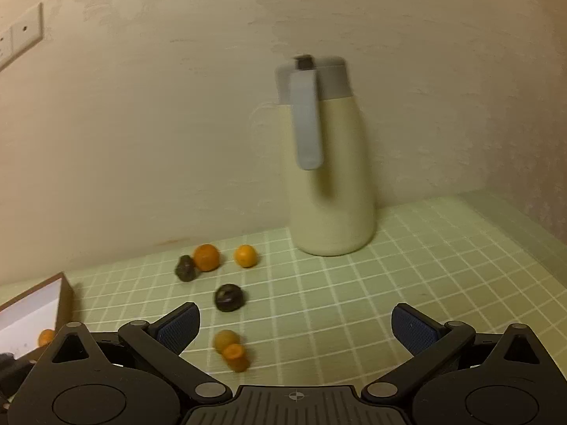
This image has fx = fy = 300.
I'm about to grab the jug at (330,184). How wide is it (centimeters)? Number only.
11.5
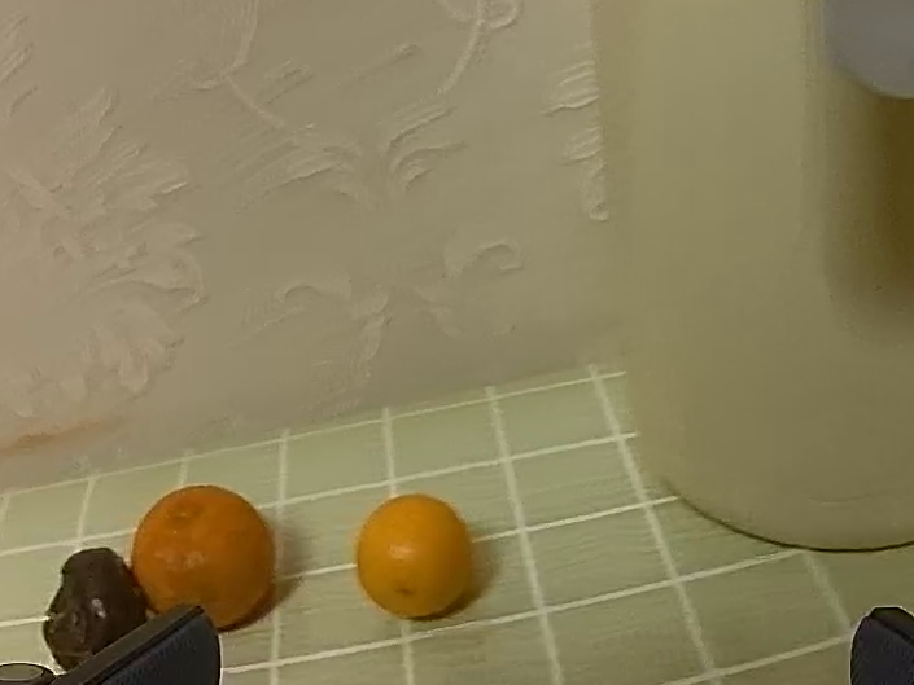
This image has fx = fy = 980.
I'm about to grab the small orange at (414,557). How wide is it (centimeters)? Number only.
3.2
